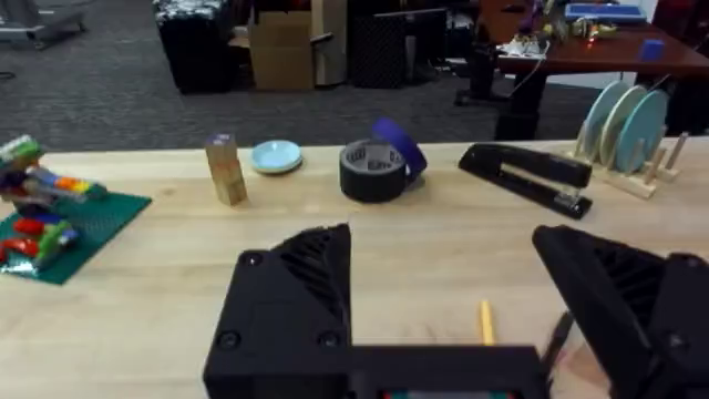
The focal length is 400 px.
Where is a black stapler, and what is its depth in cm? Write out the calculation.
Position in the image: (513, 166)
Edge pixels: (469, 147), (578, 191)
Size in the image = √((578 − 469)² + (191 − 147)²) = 118 px
Physical size ≈ 15.7 cm
Depth = focal length × physical size ÷ size in the image = 400 × 15.7 ÷ 118 = 53.2 cm
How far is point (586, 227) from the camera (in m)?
0.506
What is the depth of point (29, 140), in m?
0.493
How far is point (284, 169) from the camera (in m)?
0.608
